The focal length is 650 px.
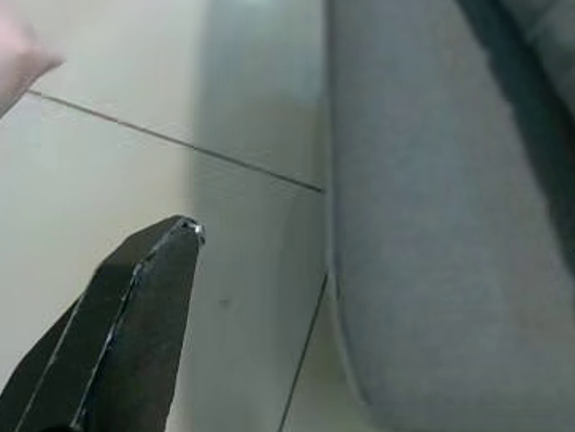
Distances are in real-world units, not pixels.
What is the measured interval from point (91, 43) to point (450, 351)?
65.1cm

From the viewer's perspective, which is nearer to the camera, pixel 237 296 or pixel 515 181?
pixel 515 181

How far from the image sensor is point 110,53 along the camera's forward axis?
2.713 feet

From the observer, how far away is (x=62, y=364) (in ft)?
0.251

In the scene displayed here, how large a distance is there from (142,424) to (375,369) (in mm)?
301

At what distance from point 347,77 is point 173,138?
16.32 inches

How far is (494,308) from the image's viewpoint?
14.20 inches

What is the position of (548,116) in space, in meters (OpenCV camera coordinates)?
(0.169, -0.065, 0.399)

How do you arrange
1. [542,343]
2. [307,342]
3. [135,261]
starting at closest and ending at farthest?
[135,261] → [542,343] → [307,342]

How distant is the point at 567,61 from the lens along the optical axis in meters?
0.376

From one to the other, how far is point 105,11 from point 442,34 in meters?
0.558

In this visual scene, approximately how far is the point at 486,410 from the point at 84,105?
2.063 ft

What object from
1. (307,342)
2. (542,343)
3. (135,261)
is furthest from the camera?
(307,342)

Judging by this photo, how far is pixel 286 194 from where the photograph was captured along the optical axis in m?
0.803

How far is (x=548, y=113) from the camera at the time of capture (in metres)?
0.400

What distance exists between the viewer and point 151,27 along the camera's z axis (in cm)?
83.8

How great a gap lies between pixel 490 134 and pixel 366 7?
0.127m

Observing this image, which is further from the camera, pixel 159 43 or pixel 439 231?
pixel 159 43

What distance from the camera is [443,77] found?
40.6 cm

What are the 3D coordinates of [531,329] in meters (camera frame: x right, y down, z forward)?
(0.138, 0.064, 0.358)

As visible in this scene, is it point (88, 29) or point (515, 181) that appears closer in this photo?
point (515, 181)

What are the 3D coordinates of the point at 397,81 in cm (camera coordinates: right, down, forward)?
(7.1, -8.7, 40.6)

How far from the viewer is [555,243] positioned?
1.220 feet
